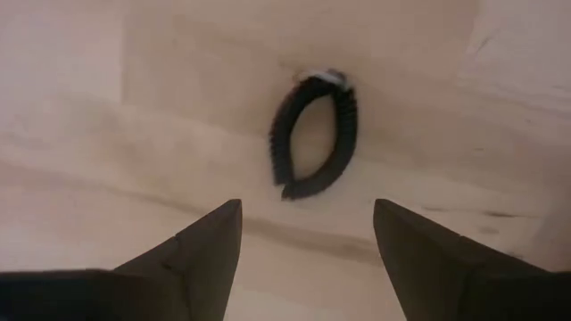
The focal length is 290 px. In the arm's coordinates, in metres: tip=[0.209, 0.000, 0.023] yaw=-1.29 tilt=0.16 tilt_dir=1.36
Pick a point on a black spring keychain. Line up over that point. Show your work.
Black spring keychain: pixel (313, 136)
Spot straight below the gripper: (315, 169)
Gap right in the picture ≈ -0.002 m
Gap up in the picture ≈ 0.017 m
Picture right, in the arm's axes = (cos(yaw), sin(yaw)) = (cos(-1.29), sin(-1.29)) = (0.277, -0.961)
Picture up, in the arm's axes = (-sin(yaw), cos(yaw)) = (0.961, 0.277)
Move = gap right · picture right + gap up · picture up = -0.002 · (0.277, -0.961) + 0.017 · (0.961, 0.277) = (0.016, 0.007) m
New position = tip + move = (0.209, 0.000) + (0.016, 0.007) = (0.225, 0.007) m
Distance to move = √(0.016² + 0.007²) = 0.017 m
Lined up already (within 0.02 m)? 0.017 < 0.02, so yes
